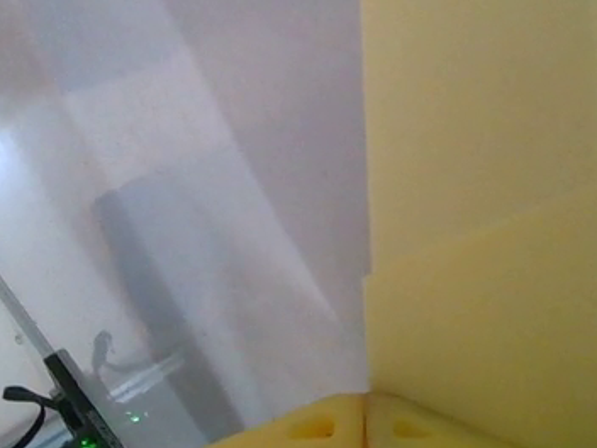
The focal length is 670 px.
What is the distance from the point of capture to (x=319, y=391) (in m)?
0.119

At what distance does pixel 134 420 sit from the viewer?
0.359 m

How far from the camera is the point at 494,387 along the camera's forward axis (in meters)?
0.077

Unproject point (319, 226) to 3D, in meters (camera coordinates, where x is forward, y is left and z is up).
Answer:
(0.090, -0.003, 0.000)

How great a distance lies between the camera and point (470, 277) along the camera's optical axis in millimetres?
72

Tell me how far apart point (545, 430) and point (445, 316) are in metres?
0.017

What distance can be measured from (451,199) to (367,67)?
0.016m

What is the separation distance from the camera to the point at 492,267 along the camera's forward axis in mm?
69

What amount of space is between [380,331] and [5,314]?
2.397 feet

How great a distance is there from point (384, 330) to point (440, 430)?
0.015 meters

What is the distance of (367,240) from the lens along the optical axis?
83 millimetres

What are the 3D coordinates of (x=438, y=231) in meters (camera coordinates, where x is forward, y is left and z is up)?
(0.073, -0.015, -0.001)

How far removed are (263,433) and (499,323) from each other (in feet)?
0.100

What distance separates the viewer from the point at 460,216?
69mm

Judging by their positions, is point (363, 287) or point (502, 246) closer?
point (502, 246)

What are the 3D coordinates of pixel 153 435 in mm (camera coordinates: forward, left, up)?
(332, 68, -101)

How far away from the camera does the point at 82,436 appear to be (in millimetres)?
466

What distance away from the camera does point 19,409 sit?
0.806m

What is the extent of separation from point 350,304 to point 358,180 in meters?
0.022
